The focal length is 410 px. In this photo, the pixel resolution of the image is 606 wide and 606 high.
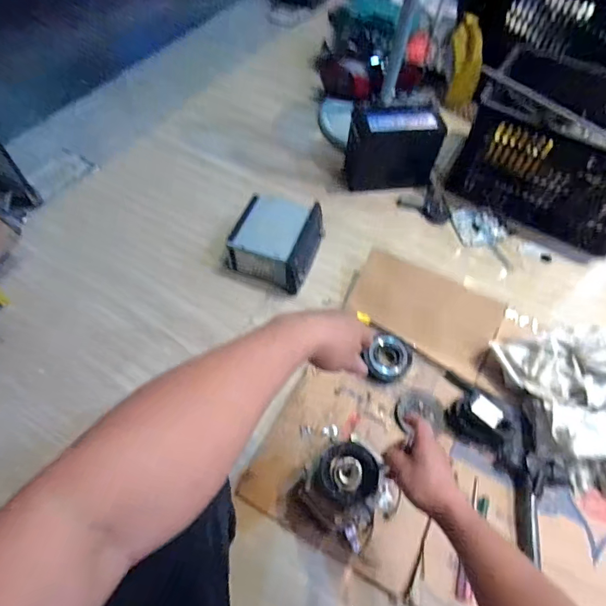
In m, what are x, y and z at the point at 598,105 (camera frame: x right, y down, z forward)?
(0.808, -0.541, 1.111)

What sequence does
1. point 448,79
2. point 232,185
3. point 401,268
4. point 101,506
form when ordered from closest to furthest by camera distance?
point 101,506
point 401,268
point 232,185
point 448,79

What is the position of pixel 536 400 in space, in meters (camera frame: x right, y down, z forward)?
(0.464, 0.193, 0.808)

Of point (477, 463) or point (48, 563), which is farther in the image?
point (477, 463)

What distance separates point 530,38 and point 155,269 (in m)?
1.357

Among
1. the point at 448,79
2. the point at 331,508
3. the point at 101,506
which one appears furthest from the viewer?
the point at 448,79

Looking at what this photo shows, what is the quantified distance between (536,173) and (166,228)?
98.1cm

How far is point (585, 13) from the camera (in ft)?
3.861

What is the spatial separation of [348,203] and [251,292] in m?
0.393

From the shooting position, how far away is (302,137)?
1.478m

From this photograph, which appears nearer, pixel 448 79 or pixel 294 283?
pixel 294 283

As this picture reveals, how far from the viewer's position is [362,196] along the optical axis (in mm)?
1174

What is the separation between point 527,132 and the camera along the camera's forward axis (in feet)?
3.359

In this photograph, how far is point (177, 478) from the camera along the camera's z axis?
0.266 metres

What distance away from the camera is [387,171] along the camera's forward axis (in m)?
1.239

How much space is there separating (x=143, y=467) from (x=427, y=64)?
1.703 metres

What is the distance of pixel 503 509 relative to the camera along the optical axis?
0.760 metres

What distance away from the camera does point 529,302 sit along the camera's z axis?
3.488ft

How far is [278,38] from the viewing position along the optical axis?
5.885 ft

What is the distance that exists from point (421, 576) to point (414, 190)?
98.3 cm

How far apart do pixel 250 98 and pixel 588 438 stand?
141.9 cm

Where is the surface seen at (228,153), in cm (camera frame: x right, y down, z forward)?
(-25.0, -50.2, 136.0)
